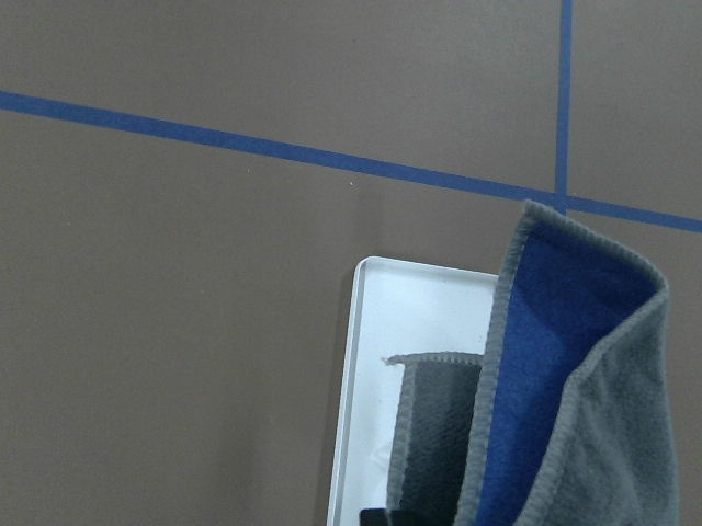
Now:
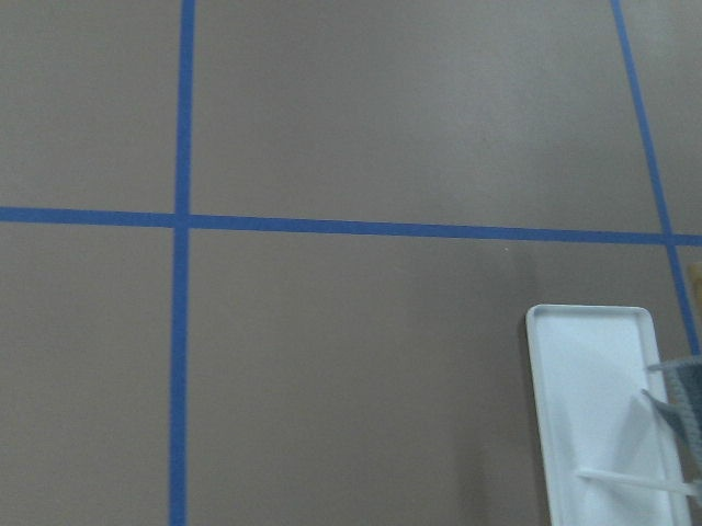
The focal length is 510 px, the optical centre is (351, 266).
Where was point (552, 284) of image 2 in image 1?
[399, 233]
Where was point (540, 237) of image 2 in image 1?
[397, 174]
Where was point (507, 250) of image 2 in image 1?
[350, 183]
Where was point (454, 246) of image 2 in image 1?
[281, 167]
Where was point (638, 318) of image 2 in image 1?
[494, 287]
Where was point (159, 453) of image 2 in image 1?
out of view
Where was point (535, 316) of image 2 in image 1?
[366, 269]
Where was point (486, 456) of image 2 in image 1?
[266, 426]
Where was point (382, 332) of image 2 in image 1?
[159, 261]
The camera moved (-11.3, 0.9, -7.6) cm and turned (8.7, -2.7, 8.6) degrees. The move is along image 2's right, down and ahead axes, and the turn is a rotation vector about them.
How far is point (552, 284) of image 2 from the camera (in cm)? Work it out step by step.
Same point in image 1: (399, 233)
Lens distortion: small
Without the rotation = (399, 233) rotated by (-8.7, 2.7, -8.6) degrees = (424, 302)
Parallax in x = 424 - 552 = -128 px
Pixels from centre = 424 - 351 = 73 px
Depth = (focal length × move right - pixels from centre × move ahead) / parallax = (510 × (-11.3) - 73 × (-7.6)) / (-128) = (-5763 - (-554.8)) / (-128) = -5208.2 / (-128) = 40.7 cm
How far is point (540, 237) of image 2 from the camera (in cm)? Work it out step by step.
Same point in image 1: (397, 174)
Lens distortion: small
Without the rotation = (397, 174) rotated by (-8.7, 2.7, -8.6) degrees = (412, 244)
Parallax in x = 412 - 540 = -128 px
Pixels from centre = 412 - 351 = 61 px
Depth = (focal length × move right - pixels from centre × move ahead) / parallax = (510 × (-11.3) - 61 × (-7.6)) / (-128) = (-5763 - (-463.6)) / (-128) = -5299.4 / (-128) = 41.4 cm
